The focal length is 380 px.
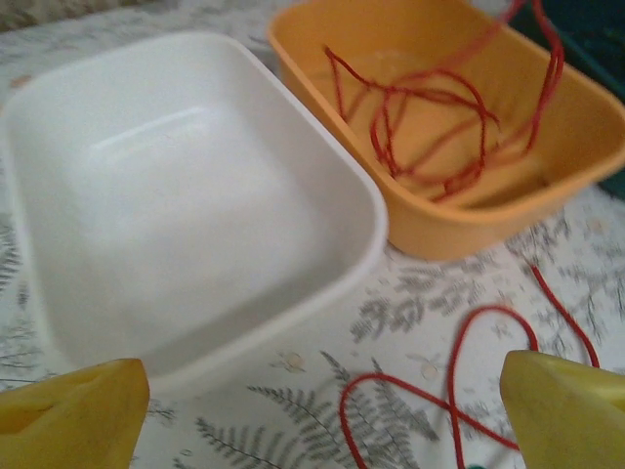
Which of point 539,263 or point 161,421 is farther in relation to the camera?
point 539,263

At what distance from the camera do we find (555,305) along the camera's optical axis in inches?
8.72

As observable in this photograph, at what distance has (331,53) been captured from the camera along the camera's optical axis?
0.329 meters

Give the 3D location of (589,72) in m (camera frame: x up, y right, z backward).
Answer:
(0.108, 0.182, -0.250)

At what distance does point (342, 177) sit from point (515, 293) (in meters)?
0.127

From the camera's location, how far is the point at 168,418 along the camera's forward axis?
19.2 cm

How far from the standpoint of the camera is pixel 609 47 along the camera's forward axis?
1.205ft

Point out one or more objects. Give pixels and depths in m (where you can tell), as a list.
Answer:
- red cable (453, 362)
- orange tub (459, 230): 0.188 m

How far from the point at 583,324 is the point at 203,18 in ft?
1.502

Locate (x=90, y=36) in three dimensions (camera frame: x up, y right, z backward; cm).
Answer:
(21.4, -24.3, -40.6)

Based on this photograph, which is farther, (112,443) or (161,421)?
(161,421)

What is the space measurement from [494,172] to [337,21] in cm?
18.2

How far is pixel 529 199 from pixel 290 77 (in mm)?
170

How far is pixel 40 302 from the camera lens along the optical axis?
0.518 ft

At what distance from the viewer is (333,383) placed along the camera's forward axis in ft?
0.658

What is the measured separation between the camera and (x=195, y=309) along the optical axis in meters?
0.223

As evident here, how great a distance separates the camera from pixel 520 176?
27.6cm

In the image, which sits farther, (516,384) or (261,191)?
(261,191)
